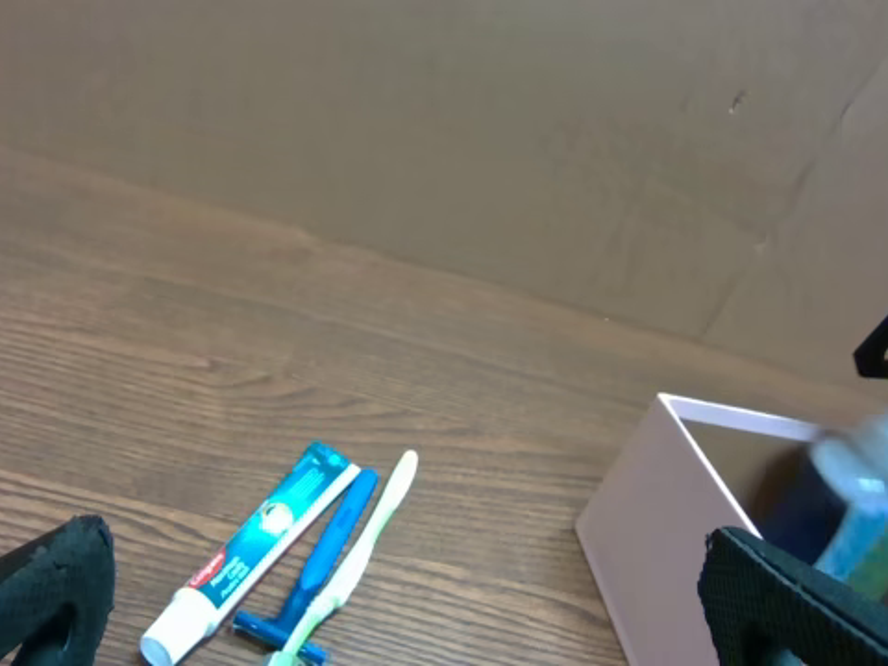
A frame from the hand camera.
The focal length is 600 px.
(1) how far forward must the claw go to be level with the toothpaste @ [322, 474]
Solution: 7.1 inches
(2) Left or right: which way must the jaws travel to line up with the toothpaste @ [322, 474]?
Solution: left
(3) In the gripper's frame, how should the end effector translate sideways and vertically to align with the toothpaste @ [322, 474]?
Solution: left by 1.8 inches / down by 5.2 inches
